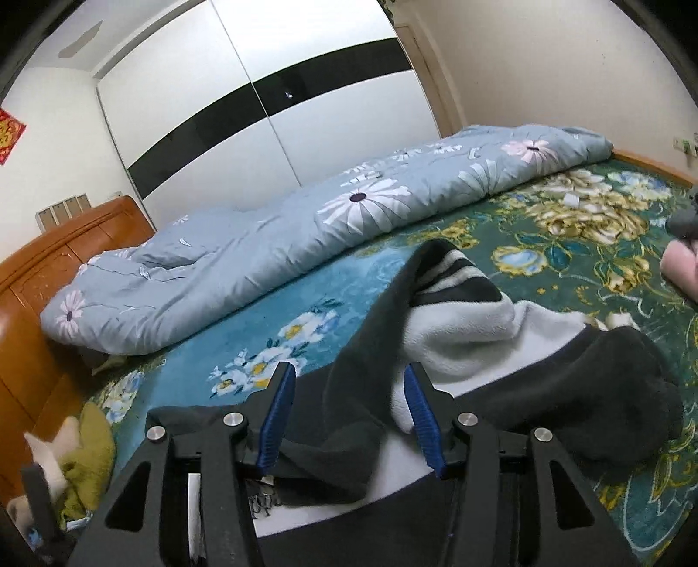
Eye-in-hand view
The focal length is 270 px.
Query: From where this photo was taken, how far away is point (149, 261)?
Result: 74.0 cm.
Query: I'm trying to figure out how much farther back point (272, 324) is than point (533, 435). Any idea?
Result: 37.7 cm.
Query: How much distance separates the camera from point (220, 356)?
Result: 42.8 cm.
